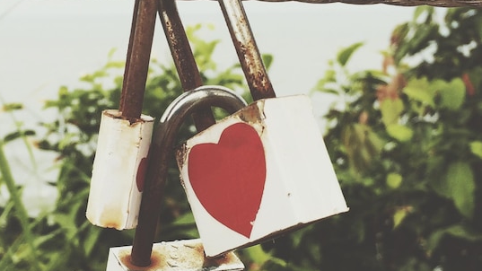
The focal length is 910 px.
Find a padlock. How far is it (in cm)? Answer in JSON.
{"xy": [253, 147], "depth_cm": 23.3}
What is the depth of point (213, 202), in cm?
24.1
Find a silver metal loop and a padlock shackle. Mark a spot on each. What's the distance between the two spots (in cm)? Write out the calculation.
Silver metal loop: pixel (163, 160), depth ≈ 25.0 cm
Padlock shackle: pixel (143, 32), depth ≈ 25.1 cm
Gap across the image ≈ 3.5 cm
Depth gap = 25.1 - 25.0 = 0.1 cm
Distance = √(gap across the image² + depth gap²) = √(3.5² + 0.1²) = 3.5 cm
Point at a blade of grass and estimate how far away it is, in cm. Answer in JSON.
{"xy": [0, 163], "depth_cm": 37.6}
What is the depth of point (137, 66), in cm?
25.1
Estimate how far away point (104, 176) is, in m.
0.249
